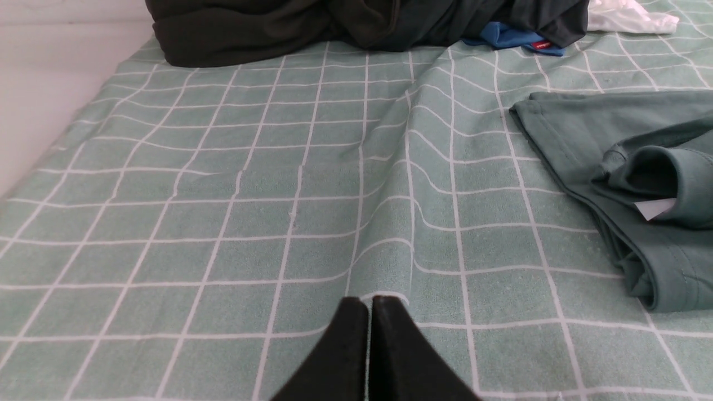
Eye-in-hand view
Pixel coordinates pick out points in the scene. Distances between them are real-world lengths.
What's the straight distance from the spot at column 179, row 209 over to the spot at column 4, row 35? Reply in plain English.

Taking depth into account, the spot at column 179, row 209 and the spot at column 4, row 35 are 60.3 cm apart.

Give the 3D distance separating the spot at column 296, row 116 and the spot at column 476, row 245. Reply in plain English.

The distance of the spot at column 296, row 116 from the spot at column 476, row 245 is about 22.9 cm.

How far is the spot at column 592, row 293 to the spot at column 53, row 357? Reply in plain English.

The real-world distance between the spot at column 592, row 293 and the spot at column 53, row 357 is approximately 29.6 cm.

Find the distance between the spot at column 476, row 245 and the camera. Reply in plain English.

Looking through the camera, the spot at column 476, row 245 is about 31.8 cm away.

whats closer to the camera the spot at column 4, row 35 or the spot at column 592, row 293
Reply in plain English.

In the comparison between the spot at column 4, row 35 and the spot at column 592, row 293, the closer to the camera is the spot at column 592, row 293.

